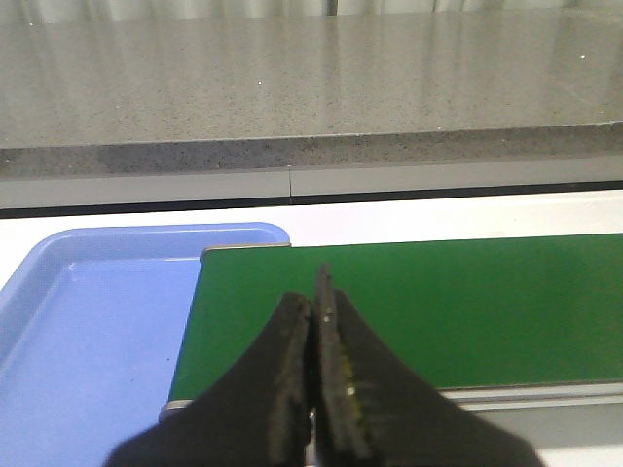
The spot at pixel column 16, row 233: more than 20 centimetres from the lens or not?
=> Yes.
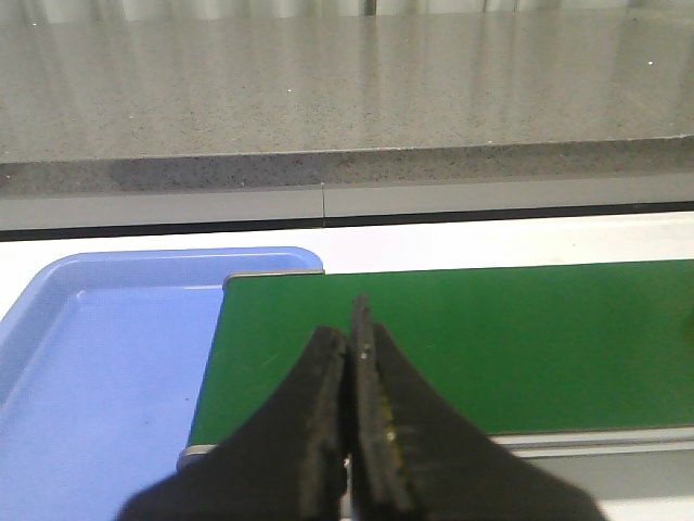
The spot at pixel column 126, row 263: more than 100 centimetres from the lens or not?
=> No.
